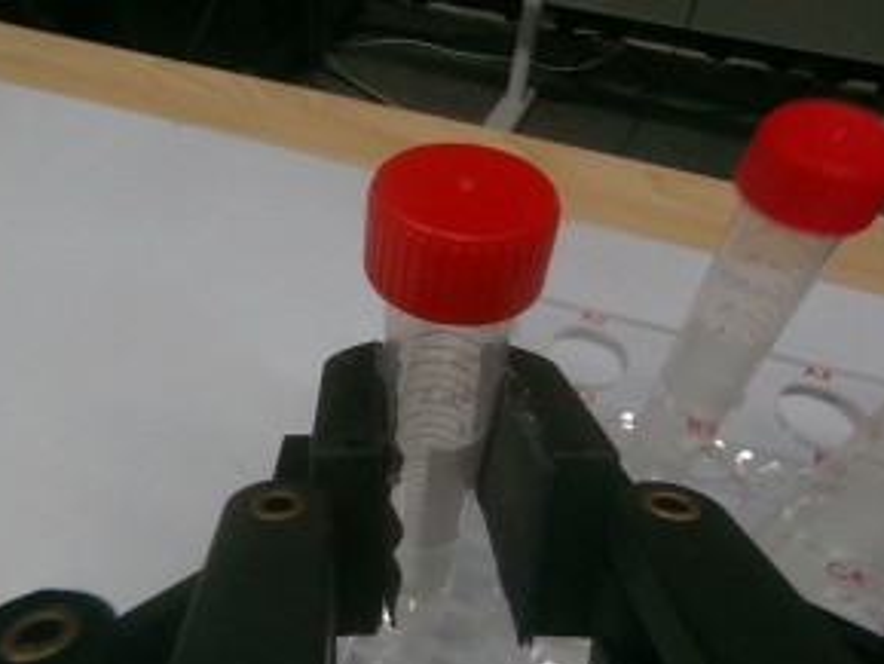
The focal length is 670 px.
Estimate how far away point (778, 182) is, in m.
0.099
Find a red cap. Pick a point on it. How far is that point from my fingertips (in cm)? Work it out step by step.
Where the fingertips would meet: at (421, 405), depth ≈ 11.2 cm
Red cap: at (463, 218), depth ≈ 6.3 cm
Forward = object depth − fingertip depth = 6.3 − 11.2 = -4.9 cm
Right of the fingertips ≈ 0.0 cm
Down from the fingertips ≈ -2.0 cm
Distance = √(forward² + right² + down²) = √((-4.9)² + 0.0² + (-2.0)²) = 5.3 cm
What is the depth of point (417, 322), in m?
0.072
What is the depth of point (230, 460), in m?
0.208
